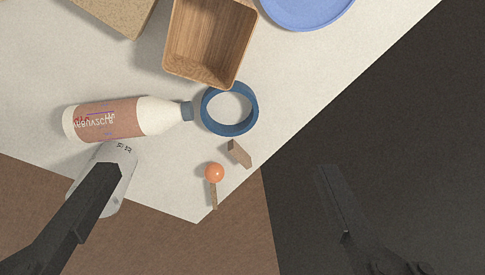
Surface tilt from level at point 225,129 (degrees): 90
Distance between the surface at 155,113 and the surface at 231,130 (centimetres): 12.7
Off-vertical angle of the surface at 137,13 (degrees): 90
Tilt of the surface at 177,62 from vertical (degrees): 0
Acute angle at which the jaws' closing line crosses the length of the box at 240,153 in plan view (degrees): 53
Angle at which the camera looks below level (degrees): 53
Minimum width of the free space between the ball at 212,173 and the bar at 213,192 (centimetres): 0.8
